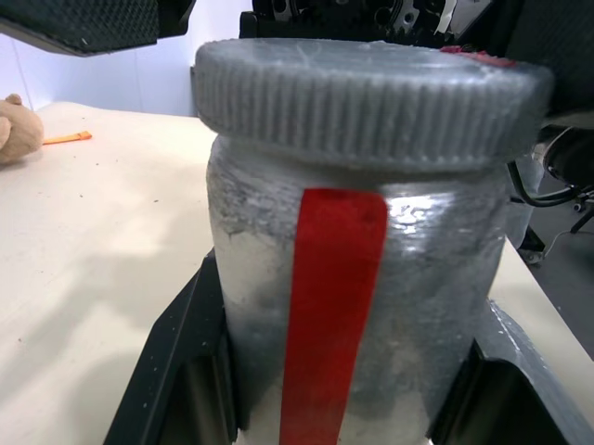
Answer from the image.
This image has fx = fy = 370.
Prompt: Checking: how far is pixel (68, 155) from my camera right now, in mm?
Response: 455mm

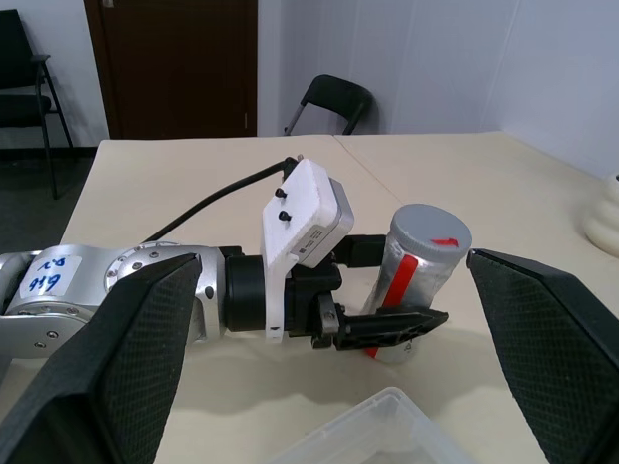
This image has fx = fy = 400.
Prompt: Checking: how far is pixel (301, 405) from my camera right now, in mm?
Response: 274mm

